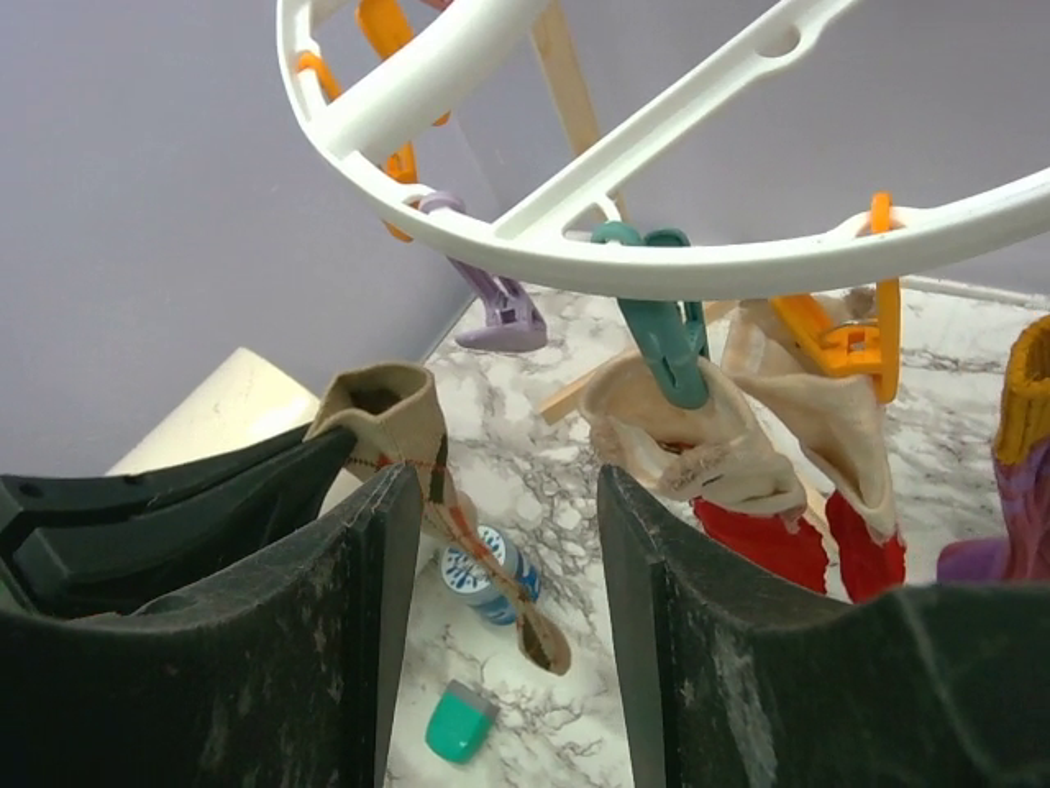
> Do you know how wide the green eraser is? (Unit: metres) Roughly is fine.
Probably around 0.04 metres.
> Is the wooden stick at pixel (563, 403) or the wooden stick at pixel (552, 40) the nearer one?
The wooden stick at pixel (552, 40) is closer to the camera.
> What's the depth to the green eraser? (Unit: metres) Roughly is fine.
Roughly 0.50 metres from the viewpoint.
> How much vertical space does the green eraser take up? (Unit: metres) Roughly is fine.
It's 0.02 metres tall.
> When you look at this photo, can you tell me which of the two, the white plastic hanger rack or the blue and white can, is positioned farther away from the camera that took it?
Probably the blue and white can.
